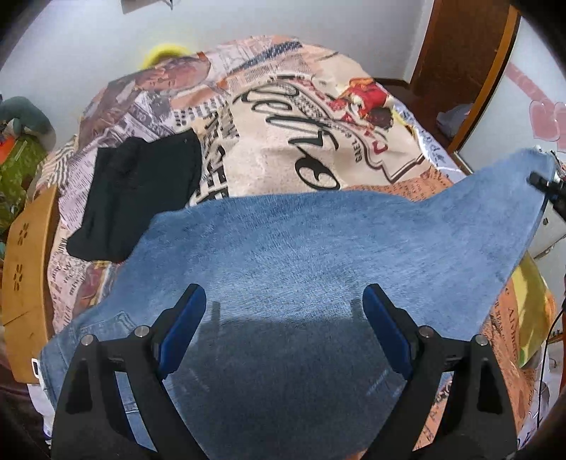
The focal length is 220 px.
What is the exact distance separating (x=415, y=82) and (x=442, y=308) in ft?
7.73

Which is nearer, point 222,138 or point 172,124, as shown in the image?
point 222,138

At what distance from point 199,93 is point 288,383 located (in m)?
0.54

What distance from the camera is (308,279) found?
0.501 feet

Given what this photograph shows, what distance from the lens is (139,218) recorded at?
0.28 meters

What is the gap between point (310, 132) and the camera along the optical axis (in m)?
0.26

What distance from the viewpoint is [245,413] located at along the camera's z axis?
0.09 meters

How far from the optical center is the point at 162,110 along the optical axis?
0.38 metres

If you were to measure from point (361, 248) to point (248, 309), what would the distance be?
102 mm

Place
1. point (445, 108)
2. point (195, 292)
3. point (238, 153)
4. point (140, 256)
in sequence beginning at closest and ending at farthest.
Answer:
point (195, 292)
point (140, 256)
point (238, 153)
point (445, 108)

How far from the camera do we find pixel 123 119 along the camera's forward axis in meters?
0.35

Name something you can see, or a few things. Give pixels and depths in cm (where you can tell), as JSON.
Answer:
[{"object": "black garment", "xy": [141, 198], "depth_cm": 29.2}, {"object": "wooden door", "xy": [459, 63]}, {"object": "bed", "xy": [354, 148], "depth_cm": 27.3}, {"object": "jeans", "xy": [283, 255], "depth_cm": 16.8}]

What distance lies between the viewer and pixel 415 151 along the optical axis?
1.153 feet

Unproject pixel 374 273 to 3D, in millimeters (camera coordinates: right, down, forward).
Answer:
(70, 35, 156)

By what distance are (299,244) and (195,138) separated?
31.0cm

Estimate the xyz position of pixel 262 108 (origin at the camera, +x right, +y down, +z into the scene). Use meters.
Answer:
(-0.030, -0.174, 0.278)

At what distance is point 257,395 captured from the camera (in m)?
0.10

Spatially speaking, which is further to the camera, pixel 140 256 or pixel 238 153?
pixel 238 153
